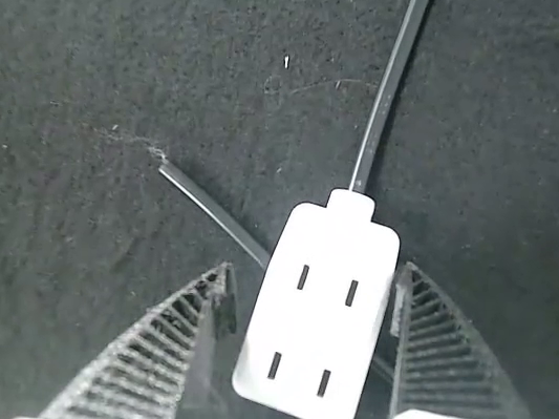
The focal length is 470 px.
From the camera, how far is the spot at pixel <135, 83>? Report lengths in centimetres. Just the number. 15.2
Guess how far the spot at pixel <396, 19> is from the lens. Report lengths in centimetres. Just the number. 14.0
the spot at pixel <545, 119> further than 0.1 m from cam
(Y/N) Y
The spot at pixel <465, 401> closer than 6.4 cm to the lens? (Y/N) N
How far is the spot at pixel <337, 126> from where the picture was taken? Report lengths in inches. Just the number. 5.5
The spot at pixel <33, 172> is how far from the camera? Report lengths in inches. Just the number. 6.1
